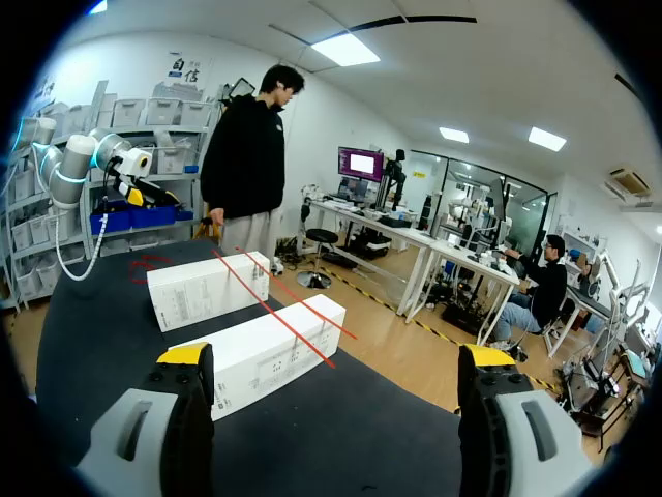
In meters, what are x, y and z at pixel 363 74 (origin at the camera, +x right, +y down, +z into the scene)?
(0.375, -2.473, 2.246)

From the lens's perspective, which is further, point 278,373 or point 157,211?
point 157,211

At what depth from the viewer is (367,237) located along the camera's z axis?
3.21m

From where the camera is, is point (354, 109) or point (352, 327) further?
point (354, 109)

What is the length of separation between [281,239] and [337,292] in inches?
51.14

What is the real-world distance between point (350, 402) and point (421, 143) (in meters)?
6.12

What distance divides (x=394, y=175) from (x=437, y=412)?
316.5 centimetres

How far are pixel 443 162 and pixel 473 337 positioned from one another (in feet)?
15.56

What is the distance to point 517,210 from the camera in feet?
13.31

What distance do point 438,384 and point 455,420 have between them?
1190mm

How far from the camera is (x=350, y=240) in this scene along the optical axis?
3312 millimetres

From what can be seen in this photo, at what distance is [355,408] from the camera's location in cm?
28.3

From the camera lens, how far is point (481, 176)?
4477 millimetres

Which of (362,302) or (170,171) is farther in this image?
(362,302)

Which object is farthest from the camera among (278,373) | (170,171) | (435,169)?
(435,169)

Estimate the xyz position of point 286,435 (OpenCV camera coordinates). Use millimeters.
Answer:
(-70, 251, 217)

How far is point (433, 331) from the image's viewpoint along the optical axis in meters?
1.74

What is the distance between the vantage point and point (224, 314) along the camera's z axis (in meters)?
0.43

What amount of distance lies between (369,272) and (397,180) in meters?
1.47

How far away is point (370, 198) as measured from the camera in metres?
3.21

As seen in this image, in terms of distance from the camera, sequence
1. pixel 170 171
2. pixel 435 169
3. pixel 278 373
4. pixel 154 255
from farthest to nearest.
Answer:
pixel 435 169 → pixel 170 171 → pixel 154 255 → pixel 278 373

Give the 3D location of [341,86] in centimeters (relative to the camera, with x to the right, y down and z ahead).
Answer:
(8.9, -270.8, 279.0)

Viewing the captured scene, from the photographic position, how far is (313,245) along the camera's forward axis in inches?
121.24
